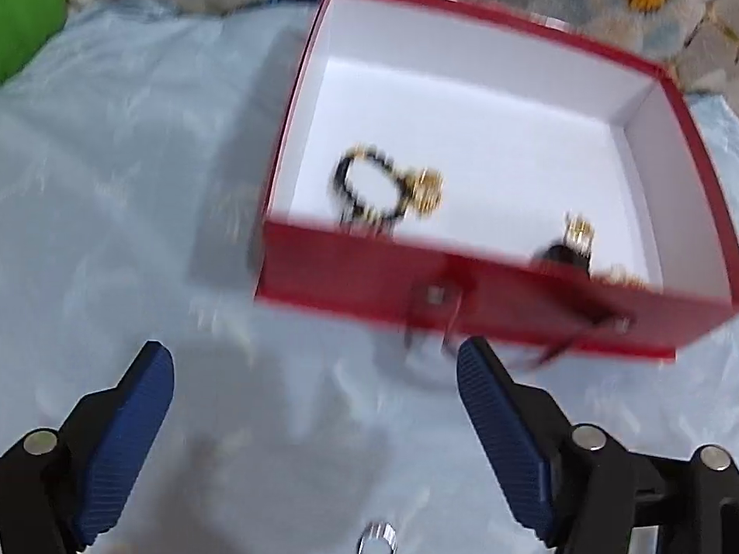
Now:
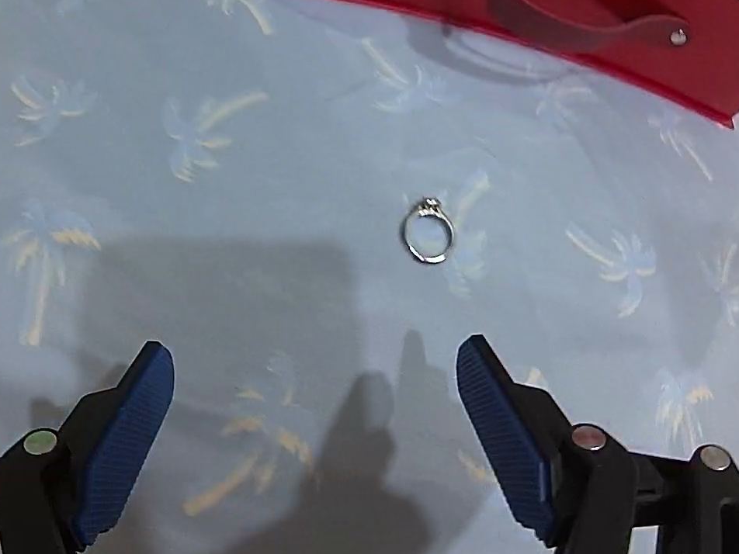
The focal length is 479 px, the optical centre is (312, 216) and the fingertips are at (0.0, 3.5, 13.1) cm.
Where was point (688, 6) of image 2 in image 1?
[633, 305]
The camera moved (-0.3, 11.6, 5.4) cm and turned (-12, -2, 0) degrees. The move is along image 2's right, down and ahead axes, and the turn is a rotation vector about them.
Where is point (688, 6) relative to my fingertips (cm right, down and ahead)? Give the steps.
Match in image 1: (633, 305)
Lens distortion: too large to triangulate
Depth by eye ≈ 17.7 cm
Right of the camera ≈ 20.0 cm
Down from the camera ≈ -11.2 cm
Offset = (right, down, depth) - fingertips = (20.0, -11.2, 17.7) - (0.0, 3.5, 13.1) = (20.0, -14.7, 4.6) cm
Between the fingers? no
